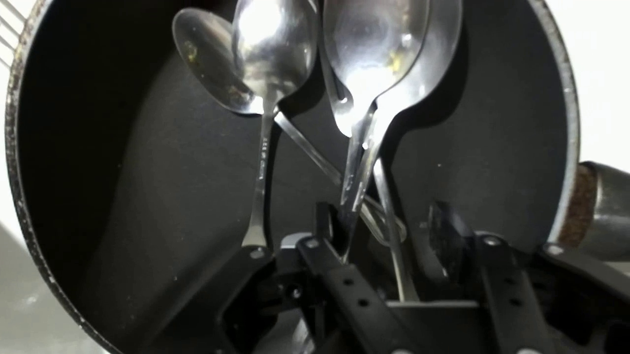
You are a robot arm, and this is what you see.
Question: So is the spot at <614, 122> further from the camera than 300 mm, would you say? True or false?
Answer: false

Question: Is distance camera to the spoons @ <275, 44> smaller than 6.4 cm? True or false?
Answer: false

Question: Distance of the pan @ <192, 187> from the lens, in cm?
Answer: roughly 16.7 cm

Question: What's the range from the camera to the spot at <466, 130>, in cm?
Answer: roughly 15.8 cm

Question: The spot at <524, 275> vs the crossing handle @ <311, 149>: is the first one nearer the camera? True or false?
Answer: true

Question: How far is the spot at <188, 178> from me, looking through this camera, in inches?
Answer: roughly 6.5 in

